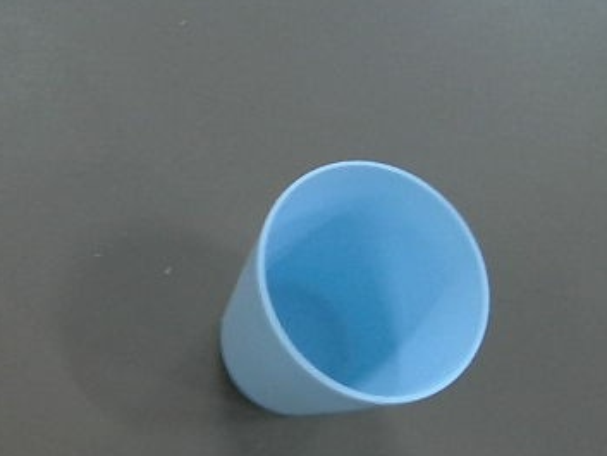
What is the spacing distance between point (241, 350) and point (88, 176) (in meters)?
0.10

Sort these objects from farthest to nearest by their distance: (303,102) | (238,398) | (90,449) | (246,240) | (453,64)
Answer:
(453,64) > (303,102) > (246,240) > (238,398) > (90,449)

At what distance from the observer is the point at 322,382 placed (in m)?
0.23

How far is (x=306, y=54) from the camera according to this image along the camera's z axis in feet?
1.23

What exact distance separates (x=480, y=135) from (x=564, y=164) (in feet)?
0.15

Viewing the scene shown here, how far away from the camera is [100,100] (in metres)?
0.33

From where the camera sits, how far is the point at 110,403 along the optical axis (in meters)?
0.28

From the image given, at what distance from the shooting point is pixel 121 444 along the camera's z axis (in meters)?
0.28

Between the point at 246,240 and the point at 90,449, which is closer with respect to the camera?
the point at 90,449

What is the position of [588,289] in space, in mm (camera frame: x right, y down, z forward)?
(131, 29, 380)

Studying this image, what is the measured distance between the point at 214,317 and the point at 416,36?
7.21 inches

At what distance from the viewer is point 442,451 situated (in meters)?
0.32

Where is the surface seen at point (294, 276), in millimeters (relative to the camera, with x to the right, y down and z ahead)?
(-3, 19, 314)

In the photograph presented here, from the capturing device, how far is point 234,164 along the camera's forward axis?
340mm

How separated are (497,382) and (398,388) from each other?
0.296 ft

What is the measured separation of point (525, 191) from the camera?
15.34 inches

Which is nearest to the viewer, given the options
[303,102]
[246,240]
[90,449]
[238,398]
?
[90,449]

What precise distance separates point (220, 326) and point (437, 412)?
0.10 m

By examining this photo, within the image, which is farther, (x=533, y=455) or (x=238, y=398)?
(x=533, y=455)

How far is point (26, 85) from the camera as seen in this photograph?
1.052ft

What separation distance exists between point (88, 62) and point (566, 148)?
0.23m

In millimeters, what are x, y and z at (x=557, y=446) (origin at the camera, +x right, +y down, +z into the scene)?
(106, 92, 342)

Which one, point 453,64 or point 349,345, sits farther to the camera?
point 453,64
